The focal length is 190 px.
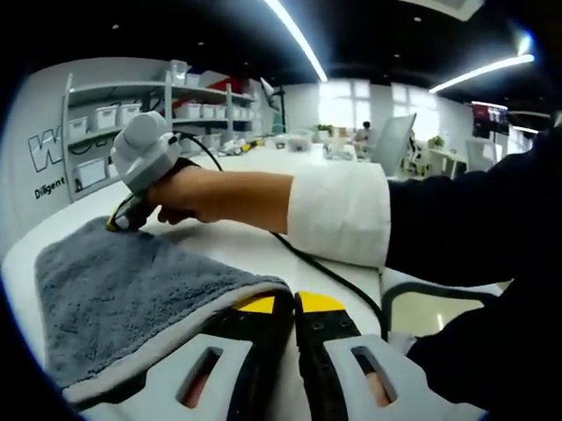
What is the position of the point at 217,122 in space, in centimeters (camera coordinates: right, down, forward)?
(-139.2, -182.8, 339.9)

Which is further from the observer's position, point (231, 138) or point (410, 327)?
point (231, 138)

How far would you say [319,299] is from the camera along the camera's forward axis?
0.09 meters

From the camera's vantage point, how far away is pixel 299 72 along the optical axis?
4284mm

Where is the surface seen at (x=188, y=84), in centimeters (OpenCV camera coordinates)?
(-149.5, -195.9, 213.4)

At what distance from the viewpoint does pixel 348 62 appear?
3.52 metres

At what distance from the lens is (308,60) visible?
3.53 meters

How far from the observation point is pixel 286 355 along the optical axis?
8.4cm

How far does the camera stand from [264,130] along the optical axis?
5335 millimetres

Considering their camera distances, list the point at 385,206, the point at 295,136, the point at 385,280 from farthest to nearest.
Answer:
the point at 295,136
the point at 385,280
the point at 385,206

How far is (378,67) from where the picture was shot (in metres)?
3.35

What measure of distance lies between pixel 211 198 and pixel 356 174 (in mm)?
141

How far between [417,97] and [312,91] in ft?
11.15

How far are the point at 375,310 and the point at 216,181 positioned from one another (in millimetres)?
178

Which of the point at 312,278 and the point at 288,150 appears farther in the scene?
the point at 288,150

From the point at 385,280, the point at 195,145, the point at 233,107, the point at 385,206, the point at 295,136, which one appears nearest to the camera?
the point at 385,206

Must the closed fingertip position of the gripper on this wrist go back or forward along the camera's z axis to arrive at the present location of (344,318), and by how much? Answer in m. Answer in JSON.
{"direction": "back", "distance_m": 0.051}

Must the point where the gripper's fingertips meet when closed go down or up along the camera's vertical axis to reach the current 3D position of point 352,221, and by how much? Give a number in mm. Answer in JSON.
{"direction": "up", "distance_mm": 42}

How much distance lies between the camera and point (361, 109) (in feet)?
15.35

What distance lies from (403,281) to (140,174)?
0.39 metres

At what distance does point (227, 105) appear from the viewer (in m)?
3.08

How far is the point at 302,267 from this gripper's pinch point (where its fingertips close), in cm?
3.9

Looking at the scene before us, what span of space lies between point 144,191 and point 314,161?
2.024 ft

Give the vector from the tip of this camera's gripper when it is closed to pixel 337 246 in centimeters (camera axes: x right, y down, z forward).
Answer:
(4.7, -2.0, 2.6)

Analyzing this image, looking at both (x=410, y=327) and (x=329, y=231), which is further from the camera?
(x=410, y=327)

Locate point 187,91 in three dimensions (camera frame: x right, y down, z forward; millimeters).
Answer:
(-1554, -1905, 2252)

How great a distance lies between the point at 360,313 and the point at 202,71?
451.5 cm
